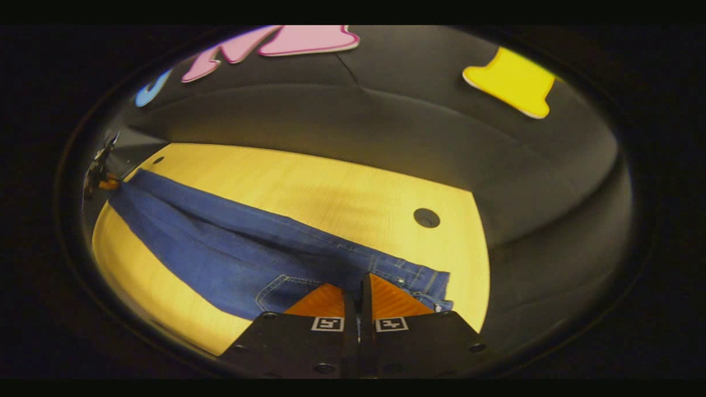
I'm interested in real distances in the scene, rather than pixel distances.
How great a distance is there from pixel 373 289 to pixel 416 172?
32.2 cm

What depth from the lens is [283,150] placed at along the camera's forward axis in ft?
1.340

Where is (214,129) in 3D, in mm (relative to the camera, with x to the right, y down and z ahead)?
(-351, -203, 340)

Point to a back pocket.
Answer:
(287, 286)

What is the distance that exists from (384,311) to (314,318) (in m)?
0.037

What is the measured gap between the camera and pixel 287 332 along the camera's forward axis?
5.4 cm

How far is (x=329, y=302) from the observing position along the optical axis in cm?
9.0

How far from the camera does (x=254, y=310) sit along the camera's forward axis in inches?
5.18

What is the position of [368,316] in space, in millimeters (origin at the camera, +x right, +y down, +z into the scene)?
(8, 68, 76)

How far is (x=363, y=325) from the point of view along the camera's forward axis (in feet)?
0.225

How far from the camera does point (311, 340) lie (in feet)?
0.168

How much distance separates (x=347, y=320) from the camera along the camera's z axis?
0.231ft

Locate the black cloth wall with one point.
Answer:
(390, 127)

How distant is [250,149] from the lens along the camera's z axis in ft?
1.366

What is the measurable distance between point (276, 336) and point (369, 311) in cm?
5.1

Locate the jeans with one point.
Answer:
(217,248)
